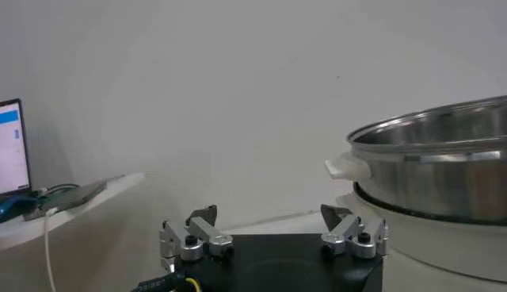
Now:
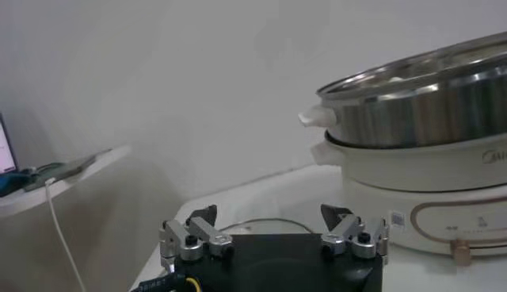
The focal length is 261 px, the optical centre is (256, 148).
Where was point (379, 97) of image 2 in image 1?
[424, 158]
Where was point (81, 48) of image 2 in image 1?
[109, 72]
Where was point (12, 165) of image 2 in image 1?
[26, 183]
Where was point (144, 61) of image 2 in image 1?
[167, 89]
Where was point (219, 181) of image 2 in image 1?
[231, 217]
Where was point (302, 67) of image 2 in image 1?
[327, 105]
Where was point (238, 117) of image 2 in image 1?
[257, 152]
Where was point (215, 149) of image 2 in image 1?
[230, 183]
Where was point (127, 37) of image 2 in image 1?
[154, 65]
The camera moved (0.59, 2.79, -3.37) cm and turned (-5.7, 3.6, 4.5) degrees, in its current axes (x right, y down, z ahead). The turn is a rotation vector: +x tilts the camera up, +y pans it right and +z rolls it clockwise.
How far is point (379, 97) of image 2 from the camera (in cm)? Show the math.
In image 1: (424, 158)
Lens distortion: small
Corrected for the turn = (424, 158) rotated by (5.7, -3.6, -4.5) degrees = (401, 120)
Disparity in y = 120 - 97 = 23 px
Pixels from centre = 120 - 148 = -28 px
Depth = (focal length * move down - pixels from centre * move ahead) / disparity = (261 * 2.79 - (-28) * (-3.37)) / 23 = (728.19 - 94.36) / 23 = 633.83 / 23 = 27.6 cm
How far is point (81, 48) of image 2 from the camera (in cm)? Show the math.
In image 1: (109, 72)
Lens distortion: small
Corrected for the turn = (109, 72) rotated by (5.7, -3.6, -4.5) degrees = (74, 53)
Disparity in x = 74 - 81 = -7 px, too small to triangulate
Estimated depth ≈ 67.0 cm
